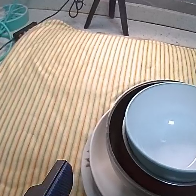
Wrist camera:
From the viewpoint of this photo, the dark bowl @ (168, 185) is 0.167 m away.
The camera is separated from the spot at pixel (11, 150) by 0.309 m.
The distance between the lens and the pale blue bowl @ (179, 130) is 0.196 m.
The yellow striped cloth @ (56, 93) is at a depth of 0.380 m.
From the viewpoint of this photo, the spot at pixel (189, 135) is 0.191 m away.
